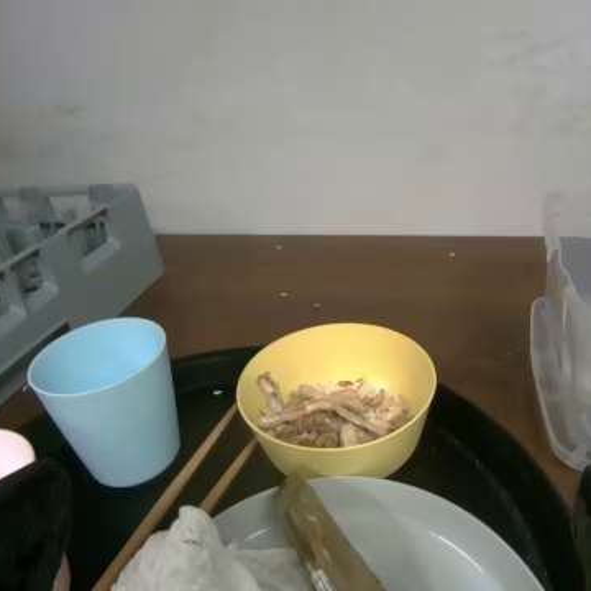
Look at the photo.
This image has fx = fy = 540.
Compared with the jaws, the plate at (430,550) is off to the right.
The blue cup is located 11.1 inches from the end effector's fingertips.
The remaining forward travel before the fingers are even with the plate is 4.5 inches.
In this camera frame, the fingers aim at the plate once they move down.
